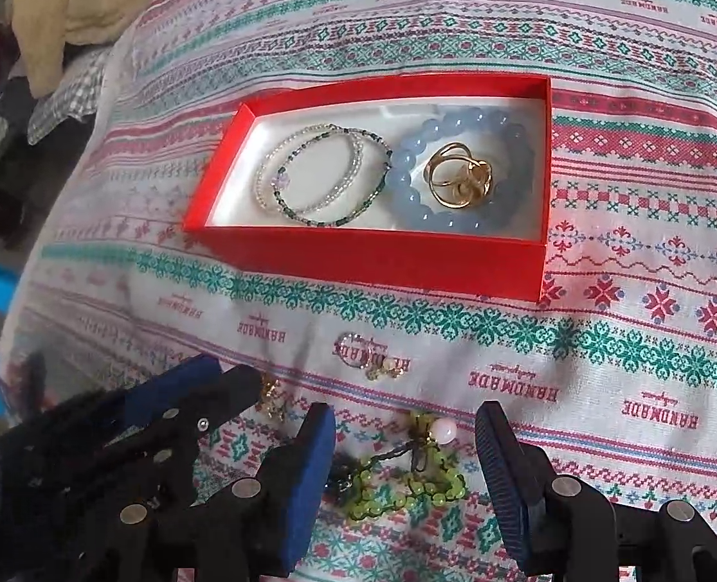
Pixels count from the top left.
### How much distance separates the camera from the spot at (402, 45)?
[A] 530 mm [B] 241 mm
B

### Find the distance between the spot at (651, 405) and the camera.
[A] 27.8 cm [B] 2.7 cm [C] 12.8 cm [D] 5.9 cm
C

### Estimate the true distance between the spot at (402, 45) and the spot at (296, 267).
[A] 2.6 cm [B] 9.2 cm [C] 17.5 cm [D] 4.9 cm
C

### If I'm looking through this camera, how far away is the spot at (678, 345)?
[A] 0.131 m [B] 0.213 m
A

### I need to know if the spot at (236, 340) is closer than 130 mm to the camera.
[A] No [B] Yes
A

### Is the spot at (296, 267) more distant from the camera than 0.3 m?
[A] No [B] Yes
A

